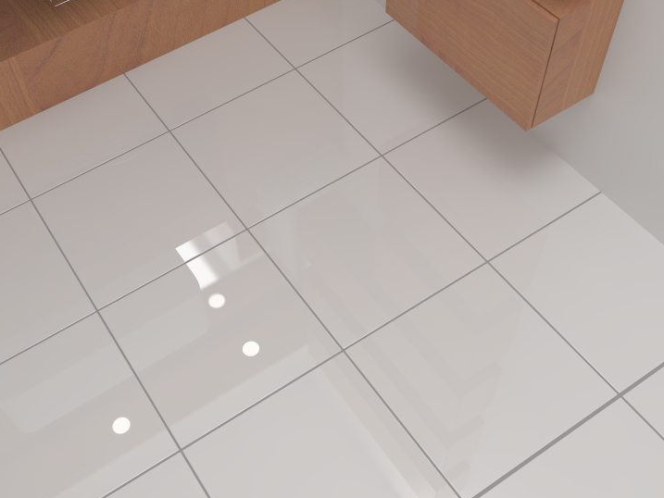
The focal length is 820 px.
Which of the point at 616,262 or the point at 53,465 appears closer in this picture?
the point at 53,465

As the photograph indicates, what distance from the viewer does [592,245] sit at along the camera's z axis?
1597 mm

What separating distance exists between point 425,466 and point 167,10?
3.81 feet

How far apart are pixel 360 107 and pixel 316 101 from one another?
0.10 m

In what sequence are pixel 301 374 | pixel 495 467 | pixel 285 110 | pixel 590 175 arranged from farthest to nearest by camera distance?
1. pixel 285 110
2. pixel 590 175
3. pixel 301 374
4. pixel 495 467

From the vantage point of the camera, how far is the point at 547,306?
1519mm

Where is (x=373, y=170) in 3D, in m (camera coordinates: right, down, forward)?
(0.09, -0.16, 1.72)

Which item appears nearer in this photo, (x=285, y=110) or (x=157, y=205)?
(x=157, y=205)

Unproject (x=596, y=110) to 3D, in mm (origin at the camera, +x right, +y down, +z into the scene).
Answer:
(492, -258, 1565)

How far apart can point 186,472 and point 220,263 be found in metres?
0.42

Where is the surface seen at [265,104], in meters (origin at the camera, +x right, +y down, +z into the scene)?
(-0.15, -0.33, 1.84)

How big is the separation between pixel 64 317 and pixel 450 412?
73 centimetres

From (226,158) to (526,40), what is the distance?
26.6 inches

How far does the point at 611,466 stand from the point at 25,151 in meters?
1.32

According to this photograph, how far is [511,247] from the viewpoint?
1598 millimetres

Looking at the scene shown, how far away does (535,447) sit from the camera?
1.36 metres

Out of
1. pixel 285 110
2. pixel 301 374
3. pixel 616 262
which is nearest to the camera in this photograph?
pixel 301 374

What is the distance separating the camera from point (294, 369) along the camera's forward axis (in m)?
1.45

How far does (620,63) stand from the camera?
146 centimetres

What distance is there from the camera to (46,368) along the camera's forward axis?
4.78ft

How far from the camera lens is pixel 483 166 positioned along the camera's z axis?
1.72 m

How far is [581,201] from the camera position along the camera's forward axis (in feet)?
5.44
